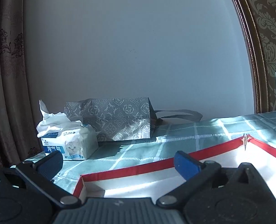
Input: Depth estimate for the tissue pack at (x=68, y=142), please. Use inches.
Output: ~15.2 in
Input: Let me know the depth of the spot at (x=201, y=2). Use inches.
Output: ~24.2 in
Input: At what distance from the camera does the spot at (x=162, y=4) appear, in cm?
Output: ~67.0 cm
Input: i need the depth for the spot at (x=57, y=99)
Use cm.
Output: ~91.5 cm
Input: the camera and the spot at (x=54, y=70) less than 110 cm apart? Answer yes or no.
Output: yes
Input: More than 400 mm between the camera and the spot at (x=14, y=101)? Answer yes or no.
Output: yes
